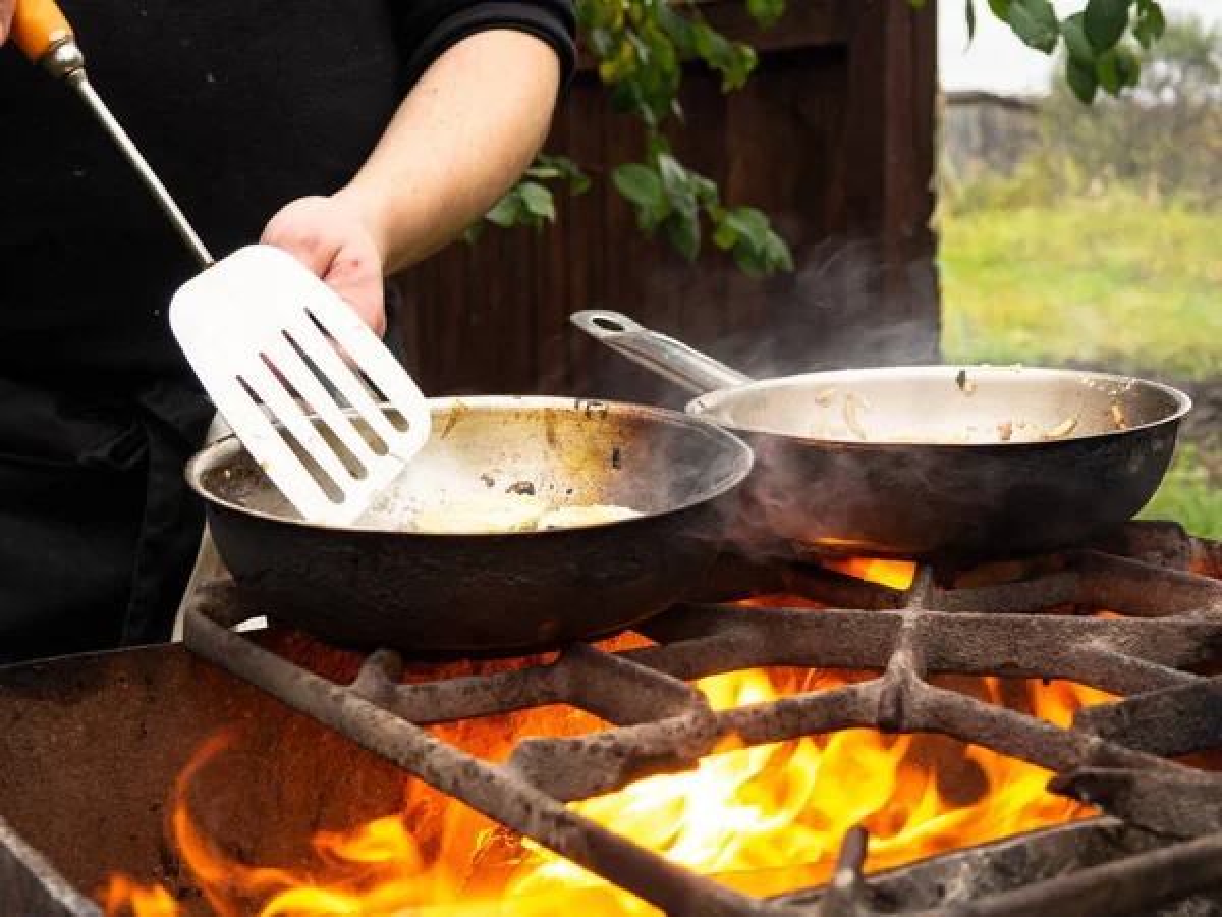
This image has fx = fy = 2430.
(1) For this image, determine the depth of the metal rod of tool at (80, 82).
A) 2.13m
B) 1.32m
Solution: B
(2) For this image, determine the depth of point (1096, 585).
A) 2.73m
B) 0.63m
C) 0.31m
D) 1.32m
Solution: D
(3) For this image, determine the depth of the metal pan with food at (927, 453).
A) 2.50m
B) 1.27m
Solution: B
